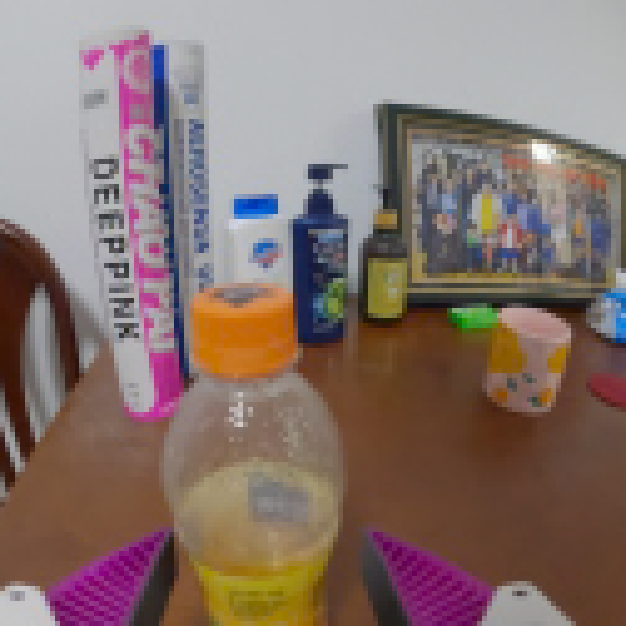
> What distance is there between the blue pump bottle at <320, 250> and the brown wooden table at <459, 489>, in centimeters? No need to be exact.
33 cm
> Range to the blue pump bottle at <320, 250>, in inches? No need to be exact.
The camera is 22 in from the blue pump bottle at <320, 250>.
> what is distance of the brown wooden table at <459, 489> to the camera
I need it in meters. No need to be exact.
Roughly 0.34 m.
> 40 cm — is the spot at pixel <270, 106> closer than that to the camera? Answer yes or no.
no
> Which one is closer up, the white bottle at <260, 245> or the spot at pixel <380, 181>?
Pretty sure it's the white bottle at <260, 245>.
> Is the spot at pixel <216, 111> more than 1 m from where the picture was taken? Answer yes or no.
no
